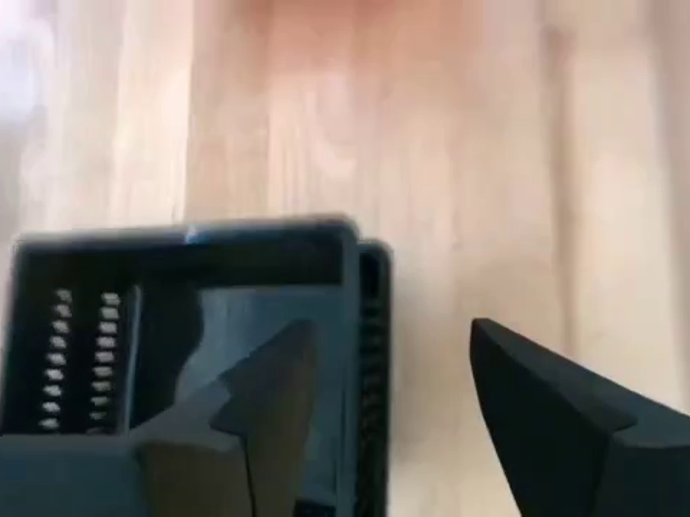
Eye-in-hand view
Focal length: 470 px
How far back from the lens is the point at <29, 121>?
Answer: 27.7 cm
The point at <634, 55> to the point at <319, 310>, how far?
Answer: 18.6 cm
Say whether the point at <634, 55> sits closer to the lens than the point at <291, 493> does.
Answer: no
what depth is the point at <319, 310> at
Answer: 21.5 cm
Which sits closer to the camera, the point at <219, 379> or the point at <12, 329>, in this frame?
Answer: the point at <219, 379>
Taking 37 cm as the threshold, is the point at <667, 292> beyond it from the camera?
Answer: no
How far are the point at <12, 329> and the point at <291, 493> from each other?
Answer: 15.7 cm
